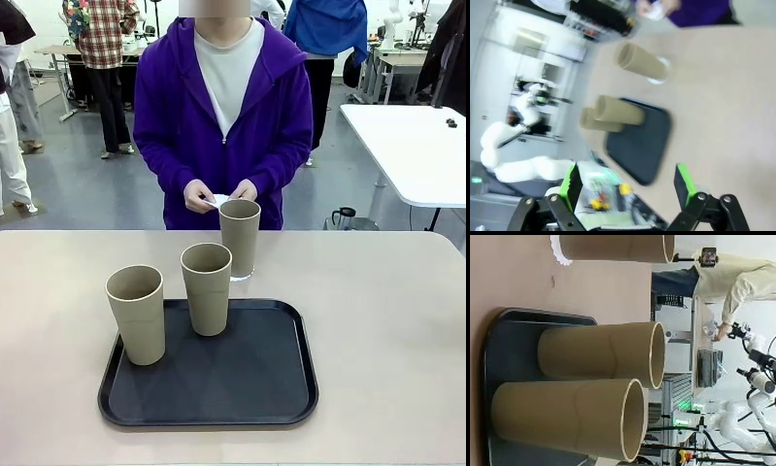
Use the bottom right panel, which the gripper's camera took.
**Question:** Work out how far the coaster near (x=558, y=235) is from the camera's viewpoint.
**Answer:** Its depth is about 58.5 cm.

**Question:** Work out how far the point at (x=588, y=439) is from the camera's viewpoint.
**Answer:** Its depth is about 39.3 cm.

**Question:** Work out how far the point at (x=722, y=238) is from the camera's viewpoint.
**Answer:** Its depth is about 333.4 cm.

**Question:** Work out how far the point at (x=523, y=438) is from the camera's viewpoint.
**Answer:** Its depth is about 42.5 cm.

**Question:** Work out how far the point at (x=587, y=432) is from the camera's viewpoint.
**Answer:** Its depth is about 39.1 cm.

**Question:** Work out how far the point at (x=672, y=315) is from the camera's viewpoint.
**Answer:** Its depth is about 316.9 cm.

